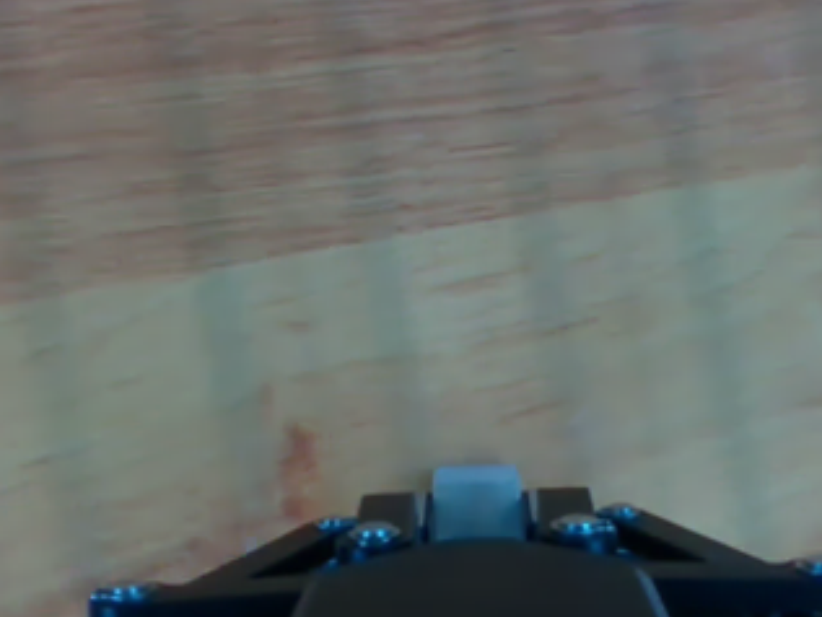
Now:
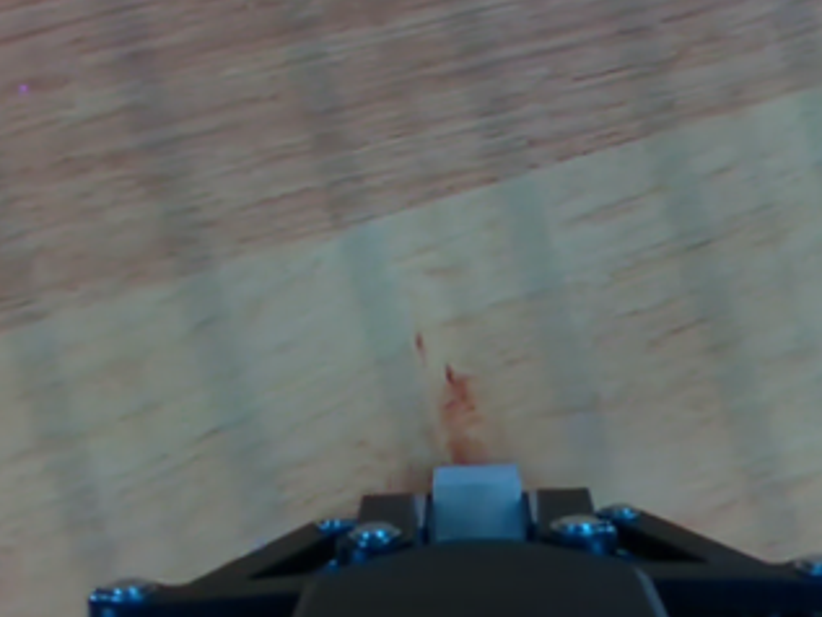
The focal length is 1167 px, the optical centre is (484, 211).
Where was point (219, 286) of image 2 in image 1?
[64, 315]
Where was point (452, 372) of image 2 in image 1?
[296, 427]
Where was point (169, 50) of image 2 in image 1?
[44, 73]
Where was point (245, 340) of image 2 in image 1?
[83, 373]
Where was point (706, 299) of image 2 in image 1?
[556, 383]
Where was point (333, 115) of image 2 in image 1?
[202, 156]
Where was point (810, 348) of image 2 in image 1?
[654, 444]
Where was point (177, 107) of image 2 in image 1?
[44, 131]
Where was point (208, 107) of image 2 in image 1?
[76, 134]
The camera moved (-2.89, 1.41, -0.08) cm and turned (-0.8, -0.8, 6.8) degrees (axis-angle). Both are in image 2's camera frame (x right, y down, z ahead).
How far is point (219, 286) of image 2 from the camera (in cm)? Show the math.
In image 1: (64, 315)
Lens distortion: small
Corrected for the turn = (64, 315) rotated by (0.8, 0.8, -6.8) degrees = (97, 346)
Disparity in x = 97 - 219 = -122 px
Pixels from centre = 97 - 484 = -387 px
Depth = (focal length * move right - pixels from centre * move ahead) / disparity = (1167 * (-2.89) - (-387) * (-0.08)) / (-122) = (-3372.63 - 30.96) / (-122) = -3403.59 / (-122) = 27.9 cm
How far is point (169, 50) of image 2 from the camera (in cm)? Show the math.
In image 1: (44, 73)
Lens distortion: small
Corrected for the turn = (44, 73) rotated by (0.8, 0.8, -6.8) degrees = (48, 109)
Disparity in x = 48 - 169 = -121 px
Pixels from centre = 48 - 484 = -436 px
Depth = (focal length * move right - pixels from centre * move ahead) / disparity = (1167 * (-2.89) - (-436) * (-0.08)) / (-121) = (-3372.63 - 34.88) / (-121) = -3407.51 / (-121) = 28.2 cm
